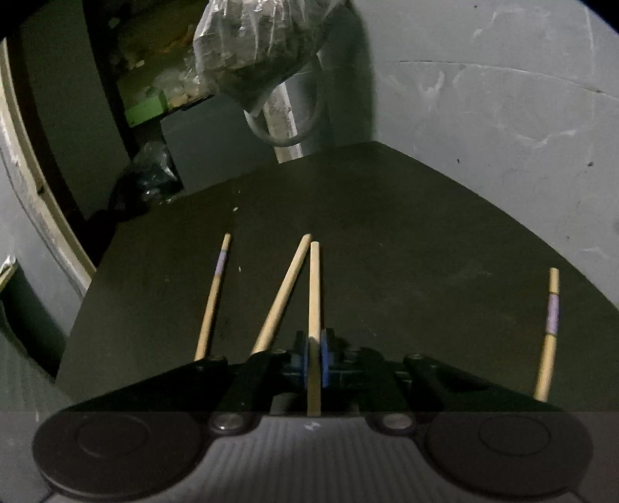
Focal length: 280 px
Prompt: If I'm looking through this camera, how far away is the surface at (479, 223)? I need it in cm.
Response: Roughly 22.8 cm.

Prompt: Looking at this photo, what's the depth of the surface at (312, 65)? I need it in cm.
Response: The depth is 48.8 cm.

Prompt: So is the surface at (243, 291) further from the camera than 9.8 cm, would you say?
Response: yes

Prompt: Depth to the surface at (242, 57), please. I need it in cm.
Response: Maybe 29.8 cm.

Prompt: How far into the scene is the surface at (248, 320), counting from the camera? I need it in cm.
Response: Depth: 20.1 cm.

